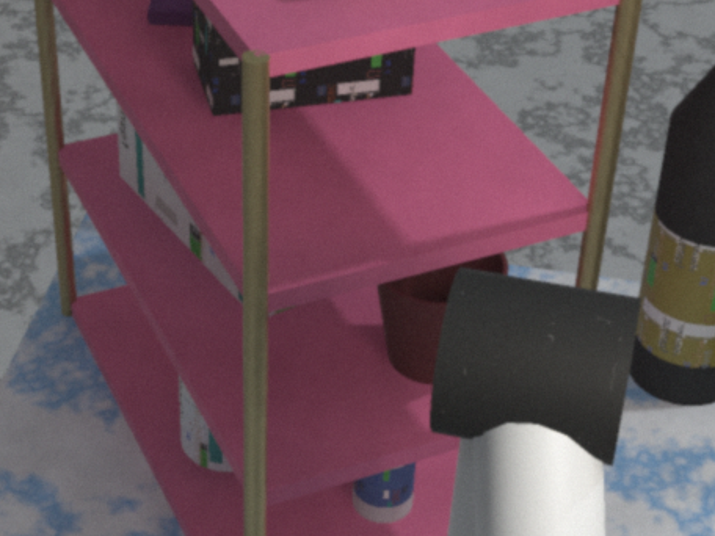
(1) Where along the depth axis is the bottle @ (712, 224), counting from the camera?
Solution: ~1.23 metres.
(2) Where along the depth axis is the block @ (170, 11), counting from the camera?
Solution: ~1.14 metres.
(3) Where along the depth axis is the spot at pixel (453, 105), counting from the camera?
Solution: ~1.08 metres.
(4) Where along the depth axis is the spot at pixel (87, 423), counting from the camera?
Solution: ~1.29 metres.
